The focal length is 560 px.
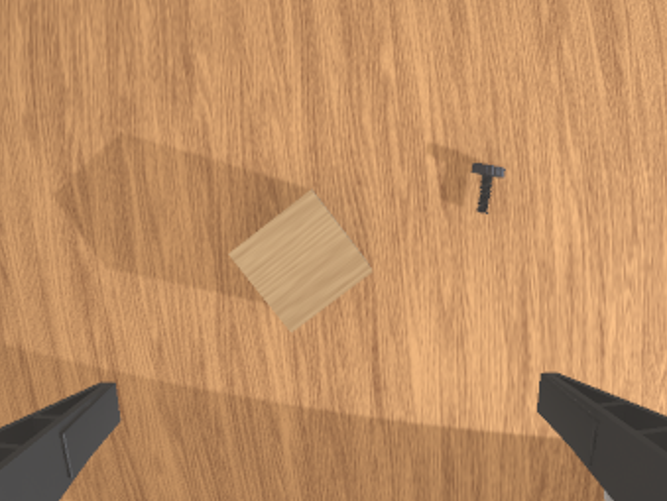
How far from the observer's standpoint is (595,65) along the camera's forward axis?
0.398m

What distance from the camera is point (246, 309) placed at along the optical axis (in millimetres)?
412

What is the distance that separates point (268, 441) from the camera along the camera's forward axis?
42.4 cm

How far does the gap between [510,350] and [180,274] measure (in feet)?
0.857

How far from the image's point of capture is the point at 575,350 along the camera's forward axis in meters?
0.423

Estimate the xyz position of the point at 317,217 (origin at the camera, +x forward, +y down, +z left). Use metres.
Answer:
(0.339, -0.020, 0.009)

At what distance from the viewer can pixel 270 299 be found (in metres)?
0.344

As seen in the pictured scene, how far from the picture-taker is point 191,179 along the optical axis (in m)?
0.401

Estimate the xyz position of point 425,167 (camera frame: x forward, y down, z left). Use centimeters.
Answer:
(40.4, -6.1, -6.7)

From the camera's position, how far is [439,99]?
39.9cm

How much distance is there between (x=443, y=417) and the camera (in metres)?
0.426

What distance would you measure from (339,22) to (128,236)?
22.3 cm

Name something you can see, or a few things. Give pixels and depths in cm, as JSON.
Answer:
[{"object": "block", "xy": [302, 262], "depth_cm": 34.2}, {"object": "bolt", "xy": [486, 183], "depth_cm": 39.1}]
